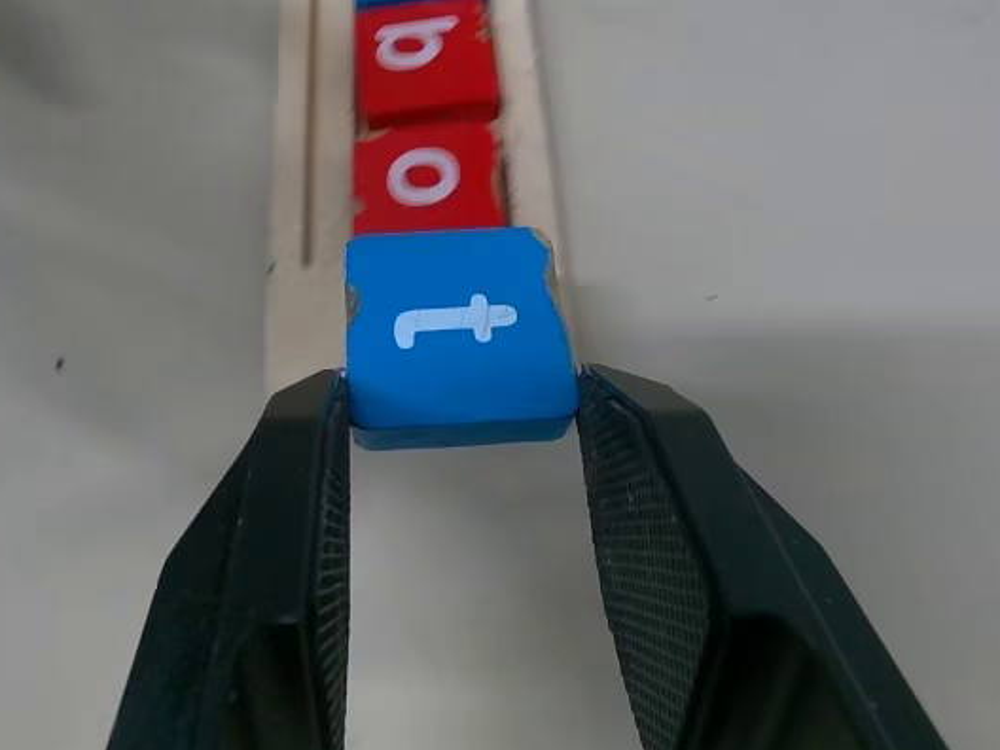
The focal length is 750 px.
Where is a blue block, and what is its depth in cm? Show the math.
Pixel: (461, 358)
Opposite edges: (347, 344), (565, 332)
Apparent size = √((565 - 347)² + (344 - 332)²) = 218 px
Physical size ≈ 2.9 cm
Distance = focal length · physical size / apparent size = 750 · 2.9 / 218 = 10.0 cm
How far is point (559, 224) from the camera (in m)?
0.16
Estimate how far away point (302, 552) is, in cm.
6.4
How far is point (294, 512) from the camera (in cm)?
6.7
